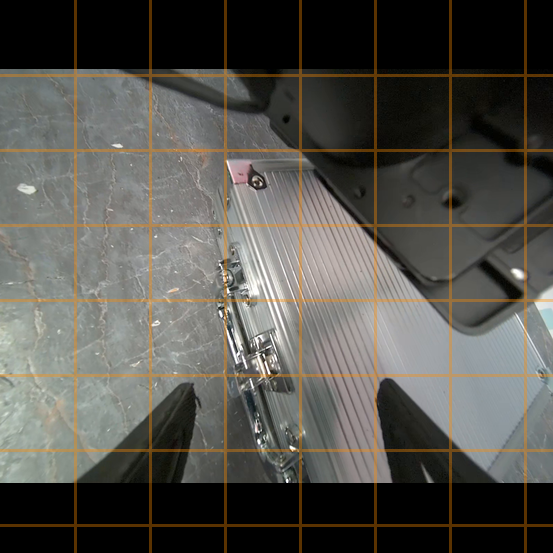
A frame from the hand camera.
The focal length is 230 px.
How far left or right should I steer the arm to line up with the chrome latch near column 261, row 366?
From here, 1.1 cm to the left.
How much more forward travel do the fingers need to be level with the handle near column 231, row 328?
Estimated 5.7 cm.
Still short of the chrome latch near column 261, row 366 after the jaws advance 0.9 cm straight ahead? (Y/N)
Y
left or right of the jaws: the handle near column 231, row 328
Left, as far as I can tell.
